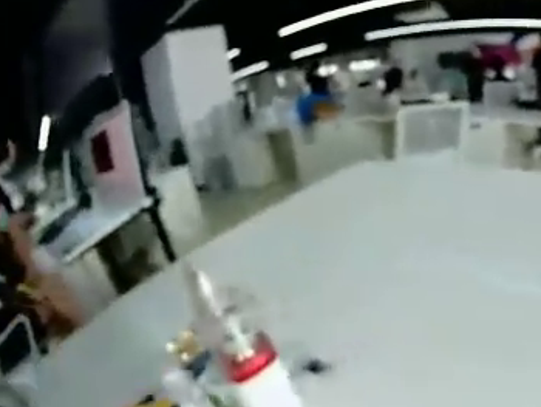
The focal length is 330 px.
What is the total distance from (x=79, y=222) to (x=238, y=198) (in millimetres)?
2926

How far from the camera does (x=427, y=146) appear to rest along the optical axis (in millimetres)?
1671

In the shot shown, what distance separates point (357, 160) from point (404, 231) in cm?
223.0

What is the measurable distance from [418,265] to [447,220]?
17.1cm

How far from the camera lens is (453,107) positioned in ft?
5.004

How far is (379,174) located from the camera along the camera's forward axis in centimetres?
94.2

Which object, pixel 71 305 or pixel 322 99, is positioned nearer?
pixel 71 305

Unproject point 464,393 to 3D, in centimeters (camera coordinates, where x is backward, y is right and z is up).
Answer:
(-22.1, 17.0, -17.0)

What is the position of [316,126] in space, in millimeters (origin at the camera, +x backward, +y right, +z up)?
(-2846, 378, 690)

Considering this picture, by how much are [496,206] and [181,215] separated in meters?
1.856

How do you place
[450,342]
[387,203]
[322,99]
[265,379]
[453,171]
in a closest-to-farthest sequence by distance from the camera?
[265,379]
[450,342]
[387,203]
[453,171]
[322,99]

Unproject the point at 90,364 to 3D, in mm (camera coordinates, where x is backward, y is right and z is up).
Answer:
(-436, -314, -237)

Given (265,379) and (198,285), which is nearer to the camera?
(265,379)

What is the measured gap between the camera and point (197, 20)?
431.4 cm

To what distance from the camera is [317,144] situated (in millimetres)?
2904

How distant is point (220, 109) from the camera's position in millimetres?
4023

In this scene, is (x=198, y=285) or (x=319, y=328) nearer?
(x=198, y=285)

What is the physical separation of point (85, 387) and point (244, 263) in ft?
1.194

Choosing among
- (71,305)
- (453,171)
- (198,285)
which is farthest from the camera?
(71,305)

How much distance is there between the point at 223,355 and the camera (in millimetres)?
194

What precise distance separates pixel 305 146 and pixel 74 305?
90.08 inches

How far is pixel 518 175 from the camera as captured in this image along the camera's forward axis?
70.1 centimetres

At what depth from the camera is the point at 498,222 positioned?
1.640 ft
